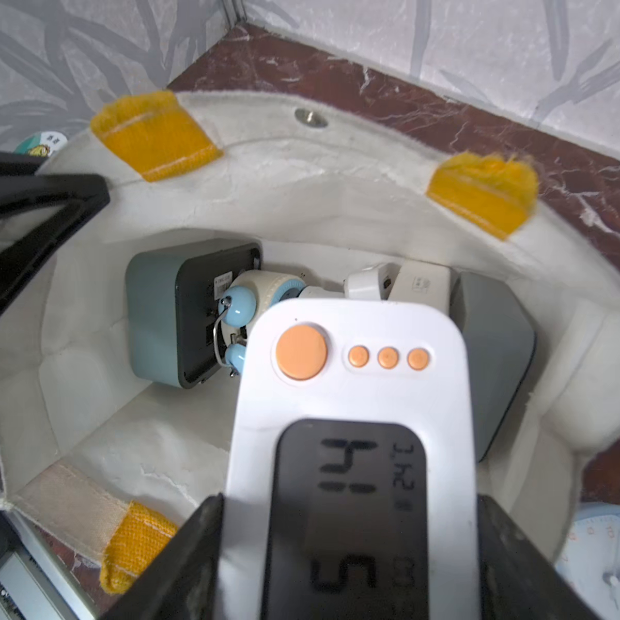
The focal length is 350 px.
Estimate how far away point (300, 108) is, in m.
0.138
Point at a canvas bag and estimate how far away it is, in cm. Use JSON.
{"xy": [105, 437], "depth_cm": 23.2}
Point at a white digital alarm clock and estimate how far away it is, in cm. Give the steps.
Pixel: (350, 537)
Endpoints: (231, 459), (474, 459)
Apparent size = 474 − 231 = 243 px
Real size ≈ 5.9 cm
Depth = focal length × real size ÷ apparent size = 350 × 5.9 ÷ 243 = 8.5 cm
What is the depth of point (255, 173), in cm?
17.9
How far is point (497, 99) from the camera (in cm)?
52.4
